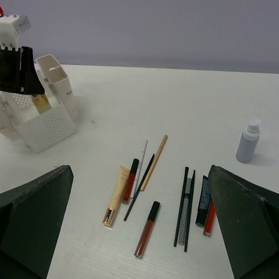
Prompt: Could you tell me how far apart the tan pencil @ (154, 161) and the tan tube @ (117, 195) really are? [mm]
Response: ~108 mm

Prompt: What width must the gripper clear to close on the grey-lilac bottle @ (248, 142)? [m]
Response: ~0.030 m

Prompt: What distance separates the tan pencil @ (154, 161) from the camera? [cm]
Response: ~50.4 cm

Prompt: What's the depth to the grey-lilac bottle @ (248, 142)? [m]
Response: ~0.429 m

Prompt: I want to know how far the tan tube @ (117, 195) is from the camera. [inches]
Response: ~18.0 in

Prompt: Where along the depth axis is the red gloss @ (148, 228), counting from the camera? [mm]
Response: ~411 mm

